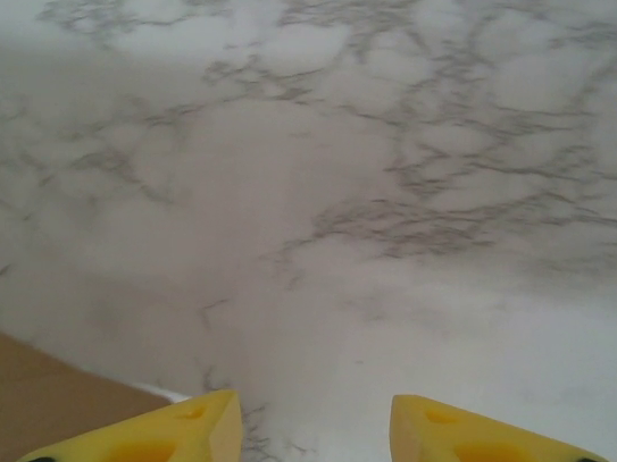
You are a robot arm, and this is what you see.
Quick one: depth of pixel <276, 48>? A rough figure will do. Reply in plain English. Along the camera's viewing axis, pixel <276, 48> is 20 cm out.
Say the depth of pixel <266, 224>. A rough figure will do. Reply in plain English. Pixel <266, 224> sits 19 cm from the camera.
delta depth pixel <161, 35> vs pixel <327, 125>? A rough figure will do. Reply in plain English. In this image, pixel <161, 35> is behind pixel <327, 125> by roughly 3 cm.
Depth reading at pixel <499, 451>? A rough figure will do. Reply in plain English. Measured from the camera, pixel <499, 451> is 7 cm away.
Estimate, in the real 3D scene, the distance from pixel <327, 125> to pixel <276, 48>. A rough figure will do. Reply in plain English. As the crow flies, pixel <327, 125> to pixel <276, 48> is 4 cm.
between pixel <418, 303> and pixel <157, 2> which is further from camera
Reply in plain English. Between pixel <418, 303> and pixel <157, 2>, the object deeper in the scene is pixel <157, 2>.
